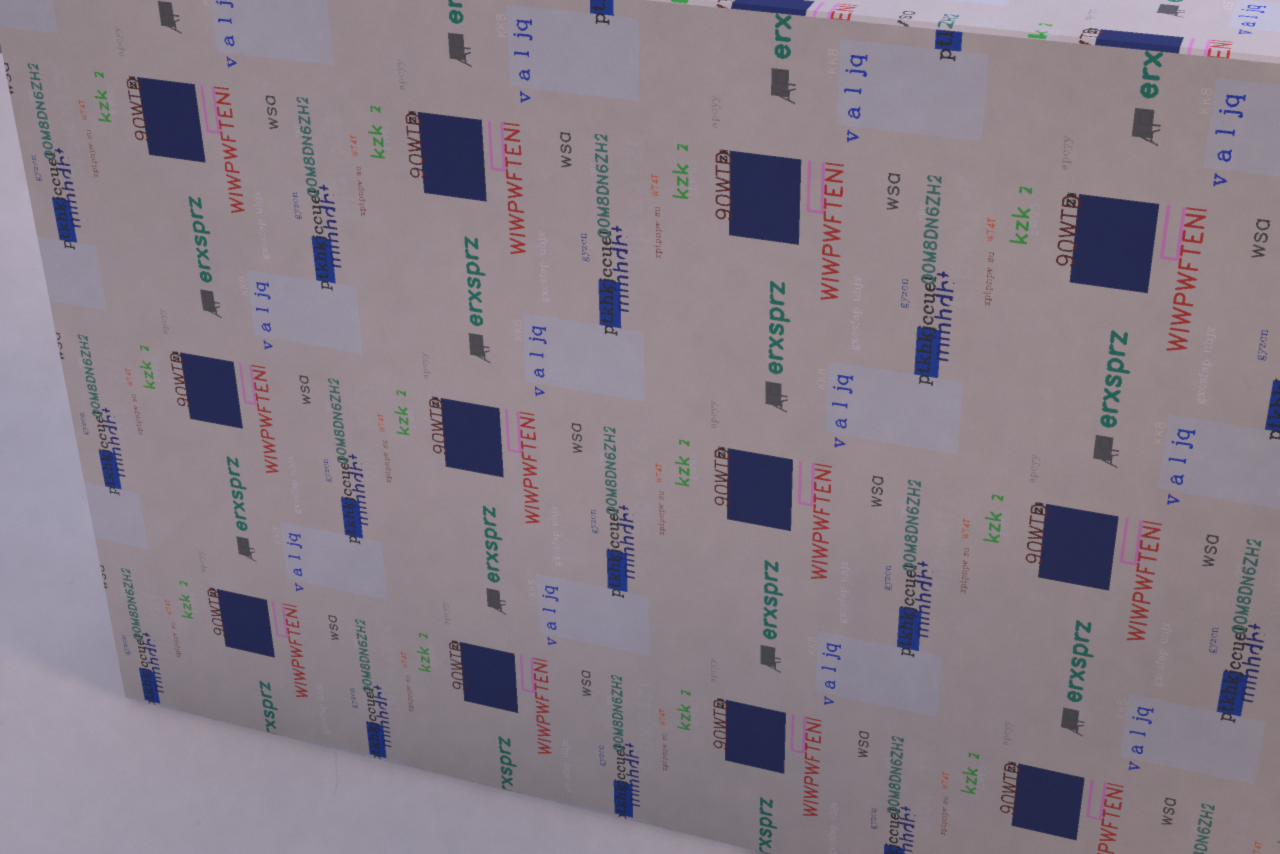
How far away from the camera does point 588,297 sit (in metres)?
0.355

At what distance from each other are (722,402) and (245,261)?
10.0cm

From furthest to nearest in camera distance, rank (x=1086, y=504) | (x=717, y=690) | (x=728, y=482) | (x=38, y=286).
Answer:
(x=38, y=286)
(x=717, y=690)
(x=728, y=482)
(x=1086, y=504)

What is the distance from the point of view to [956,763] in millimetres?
377

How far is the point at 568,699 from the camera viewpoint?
0.406 m

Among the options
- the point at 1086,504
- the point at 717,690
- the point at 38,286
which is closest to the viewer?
the point at 1086,504

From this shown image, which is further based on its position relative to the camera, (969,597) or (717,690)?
(717,690)

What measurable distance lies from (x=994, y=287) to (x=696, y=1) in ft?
0.228

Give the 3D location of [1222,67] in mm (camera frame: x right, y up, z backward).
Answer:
(89, 55, -294)

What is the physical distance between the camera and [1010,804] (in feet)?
1.238

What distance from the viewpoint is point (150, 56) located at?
364 millimetres

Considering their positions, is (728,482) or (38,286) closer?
(728,482)

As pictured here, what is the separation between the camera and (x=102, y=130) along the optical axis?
0.376 m

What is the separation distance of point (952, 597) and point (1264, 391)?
0.236 ft

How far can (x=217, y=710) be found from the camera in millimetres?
447

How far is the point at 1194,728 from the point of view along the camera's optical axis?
1.160 ft

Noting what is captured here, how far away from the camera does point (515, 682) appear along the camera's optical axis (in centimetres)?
40.9

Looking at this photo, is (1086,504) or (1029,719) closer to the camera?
(1086,504)

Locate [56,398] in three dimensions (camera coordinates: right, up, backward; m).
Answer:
(-0.178, 0.009, -0.586)

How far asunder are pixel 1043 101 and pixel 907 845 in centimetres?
16.2

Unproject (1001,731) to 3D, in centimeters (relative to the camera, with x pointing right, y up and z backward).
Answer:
(7.0, -5.9, -36.9)

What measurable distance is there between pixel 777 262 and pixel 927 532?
59 millimetres

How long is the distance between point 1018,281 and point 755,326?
4.9cm
